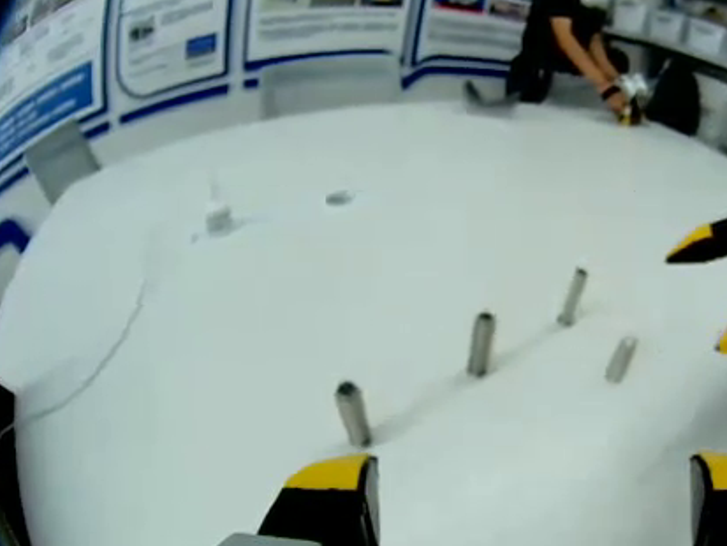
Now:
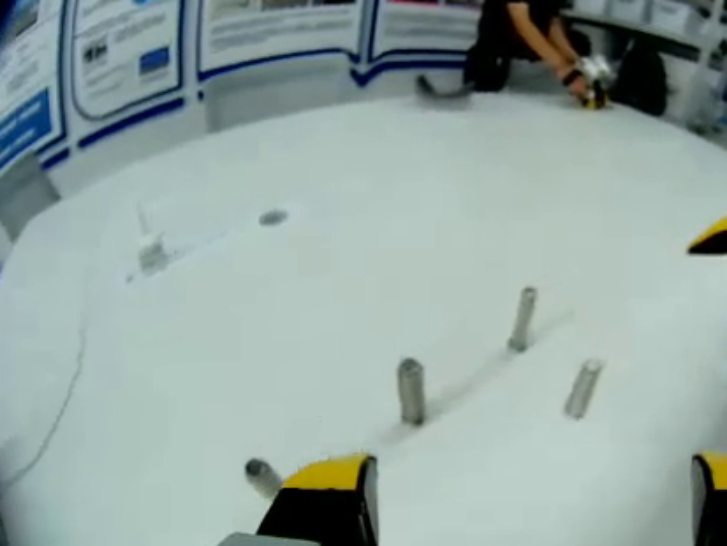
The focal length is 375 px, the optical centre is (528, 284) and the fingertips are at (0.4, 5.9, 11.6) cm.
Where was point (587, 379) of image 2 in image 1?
[624, 353]
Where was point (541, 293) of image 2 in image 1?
[589, 276]
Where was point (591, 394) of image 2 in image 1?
[628, 365]
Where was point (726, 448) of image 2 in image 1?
out of view
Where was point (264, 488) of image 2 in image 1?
[351, 413]
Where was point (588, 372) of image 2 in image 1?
[625, 348]
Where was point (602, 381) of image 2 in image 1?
[638, 355]
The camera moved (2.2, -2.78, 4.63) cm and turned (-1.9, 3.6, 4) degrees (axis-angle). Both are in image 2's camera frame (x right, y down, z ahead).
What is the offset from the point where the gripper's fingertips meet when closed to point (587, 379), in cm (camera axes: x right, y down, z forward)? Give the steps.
Match in image 1: (624, 353)
Lens distortion: small
Without the rotation = (624, 353) rotated by (1.9, -3.6, -4) degrees = (603, 333)
Parallax in y = 333 - 379 = -46 px
Pixels from centre = 333 - 284 = 49 px
Depth = (focal length * move down - pixels from centre * move ahead) / parallax = (375 * (-2.78) - 49 * 4.63) / (-46) = (-1042.5 - 226.87) / (-46) = -1269.37 / (-46) = 27.6 cm
Right of the camera ~ 4.4 cm
Down from the camera ~ 7.2 cm
Offset = (right, down, depth) - fingertips = (4.4, 7.2, 27.6) - (0.4, 5.9, 11.6) = (4.0, 1.3, 16.0) cm
Between the fingers? no
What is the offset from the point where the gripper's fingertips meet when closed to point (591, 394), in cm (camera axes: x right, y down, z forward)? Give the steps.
Match in image 1: (628, 365)
Lens distortion: small
Without the rotation = (628, 365) rotated by (1.9, -3.6, -4) degrees = (607, 345)
Parallax in y = 345 - 394 = -49 px
Pixels from centre = 345 - 284 = 61 px
Depth = (focal length * move down - pixels from centre * move ahead) / parallax = (375 * (-2.78) - 61 * 4.63) / (-49) = (-1042.5 - 282.43) / (-49) = -1324.93 / (-49) = 27.0 cm
Right of the camera ~ 4.7 cm
Down from the camera ~ 8.2 cm
Offset = (right, down, depth) - fingertips = (4.7, 8.2, 27.0) - (0.4, 5.9, 11.6) = (4.3, 2.3, 15.4) cm
Between the fingers? no
